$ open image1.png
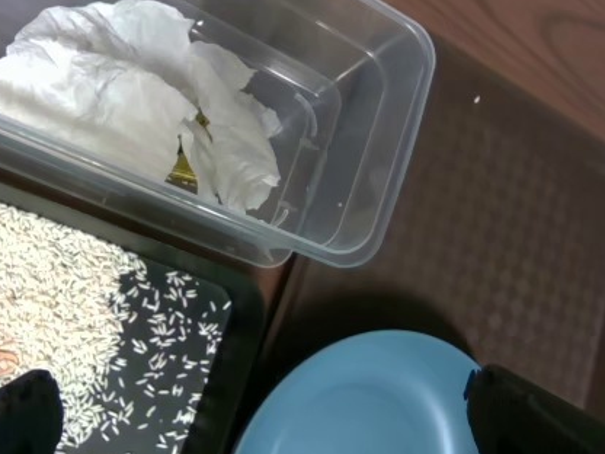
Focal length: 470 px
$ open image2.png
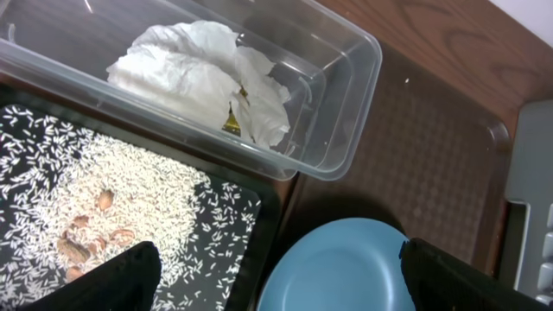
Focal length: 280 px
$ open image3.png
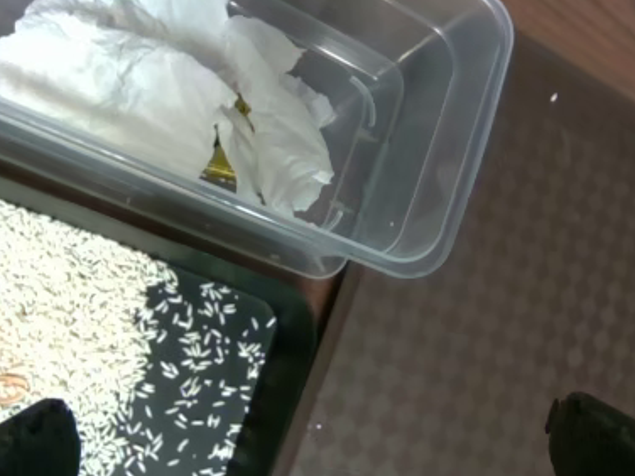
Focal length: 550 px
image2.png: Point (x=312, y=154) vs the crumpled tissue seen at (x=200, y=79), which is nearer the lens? The nearer one is the crumpled tissue seen at (x=200, y=79).
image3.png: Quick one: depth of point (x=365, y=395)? 0.315 m, roughly.
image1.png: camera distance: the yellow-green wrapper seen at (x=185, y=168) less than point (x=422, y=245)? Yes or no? Yes
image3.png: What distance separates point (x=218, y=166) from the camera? Close to 0.246 m.
